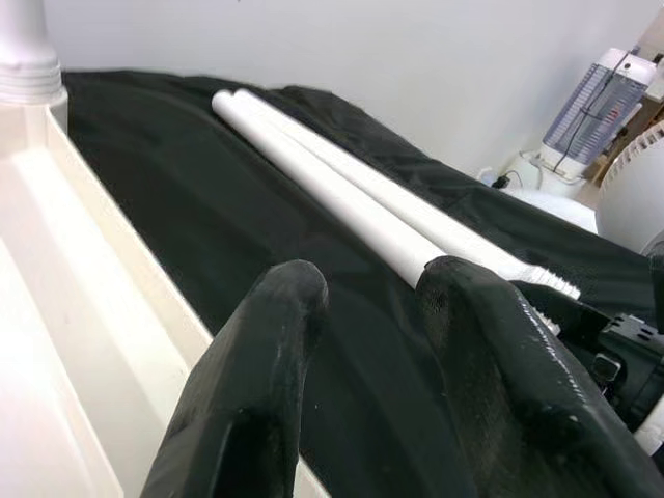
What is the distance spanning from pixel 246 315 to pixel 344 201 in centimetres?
30.2

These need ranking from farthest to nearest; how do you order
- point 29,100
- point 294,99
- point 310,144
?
point 294,99
point 310,144
point 29,100

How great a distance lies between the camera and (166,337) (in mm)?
218

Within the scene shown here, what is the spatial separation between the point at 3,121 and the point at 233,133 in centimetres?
21.2

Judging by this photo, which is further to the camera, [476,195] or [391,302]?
[476,195]

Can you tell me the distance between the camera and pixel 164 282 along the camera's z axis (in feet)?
0.71

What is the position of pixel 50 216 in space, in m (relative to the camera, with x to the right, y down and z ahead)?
(-0.174, -0.018, 0.256)

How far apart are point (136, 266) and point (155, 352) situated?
52 mm

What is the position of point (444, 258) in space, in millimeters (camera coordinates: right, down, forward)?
(23, 3, 92)

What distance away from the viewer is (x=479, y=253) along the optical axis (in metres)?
0.35

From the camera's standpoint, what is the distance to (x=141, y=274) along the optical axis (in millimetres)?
231

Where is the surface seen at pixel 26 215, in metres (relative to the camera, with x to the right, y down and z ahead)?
(-0.184, -0.018, 0.250)

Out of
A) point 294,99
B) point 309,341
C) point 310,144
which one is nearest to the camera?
point 309,341

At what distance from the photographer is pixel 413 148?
1.914 feet

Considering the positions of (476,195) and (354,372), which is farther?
(476,195)

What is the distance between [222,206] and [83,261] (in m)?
0.12

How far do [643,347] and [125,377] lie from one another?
243 mm

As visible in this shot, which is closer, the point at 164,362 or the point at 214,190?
the point at 164,362

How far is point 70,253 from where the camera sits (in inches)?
9.43

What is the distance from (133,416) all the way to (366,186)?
0.907ft

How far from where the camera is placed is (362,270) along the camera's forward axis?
0.33 m

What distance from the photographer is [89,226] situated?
0.26 meters

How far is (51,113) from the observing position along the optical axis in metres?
0.28
